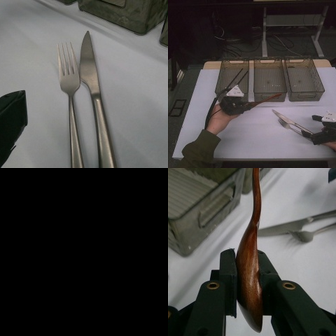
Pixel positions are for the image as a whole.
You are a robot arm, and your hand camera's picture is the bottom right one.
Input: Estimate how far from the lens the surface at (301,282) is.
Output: Around 22.2cm
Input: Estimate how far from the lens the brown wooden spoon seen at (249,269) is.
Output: Around 8.1cm
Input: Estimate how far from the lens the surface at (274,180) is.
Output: Around 33.8cm
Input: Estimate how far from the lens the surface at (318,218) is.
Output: Around 29.3cm
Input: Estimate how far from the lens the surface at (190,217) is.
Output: Around 15.9cm
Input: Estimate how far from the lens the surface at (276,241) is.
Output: Around 25.1cm
